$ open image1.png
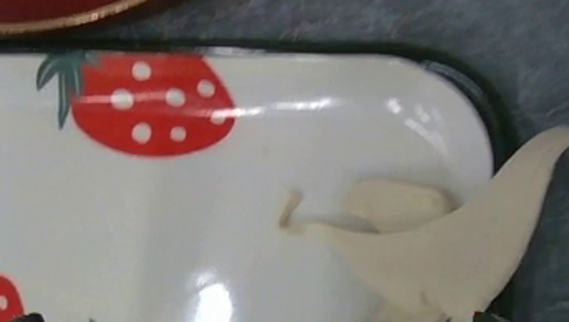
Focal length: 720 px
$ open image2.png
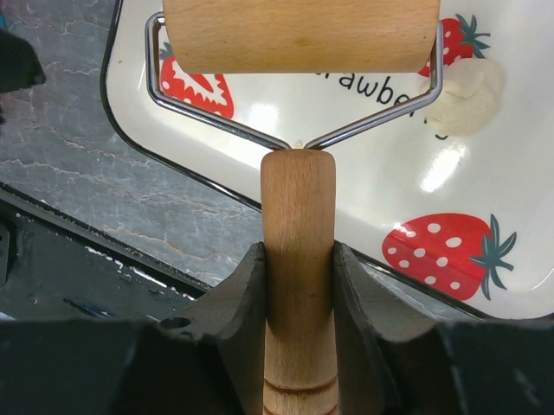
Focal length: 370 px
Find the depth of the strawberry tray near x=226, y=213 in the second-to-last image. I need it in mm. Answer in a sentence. That's 256 mm.
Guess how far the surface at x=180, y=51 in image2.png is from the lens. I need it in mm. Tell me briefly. Somewhere near 134 mm.
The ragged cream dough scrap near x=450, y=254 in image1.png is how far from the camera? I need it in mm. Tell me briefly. About 218 mm from the camera.
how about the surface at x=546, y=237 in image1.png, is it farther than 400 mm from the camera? no
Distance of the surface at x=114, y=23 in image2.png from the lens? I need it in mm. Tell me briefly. Maybe 262 mm.
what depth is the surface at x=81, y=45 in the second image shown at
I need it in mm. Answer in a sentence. I'd say 286 mm.
